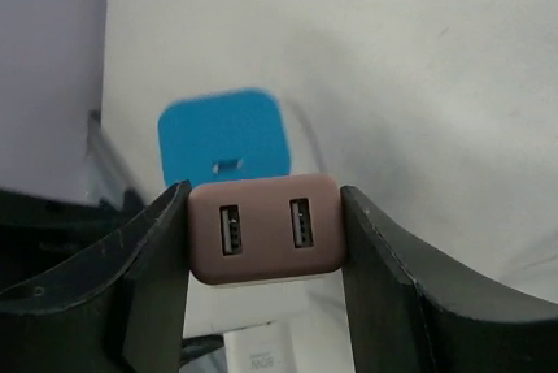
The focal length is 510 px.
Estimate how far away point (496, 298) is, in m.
0.068
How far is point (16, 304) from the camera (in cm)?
6.5
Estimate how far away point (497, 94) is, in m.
0.233
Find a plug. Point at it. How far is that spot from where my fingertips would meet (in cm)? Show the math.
Where the fingertips would meet: at (267, 197), depth ≈ 14.9 cm
Plug: at (271, 228), depth ≈ 12.8 cm
Ahead = object depth - fingertip depth = 12.8 - 14.9 = -2.1 cm
Right of the fingertips ≈ 0.1 cm
Down from the fingertips ≈ 0.5 cm
Distance = √(ahead² + right² + down²) = √((-2.1)² + 0.1² + 0.5²) = 2.2 cm
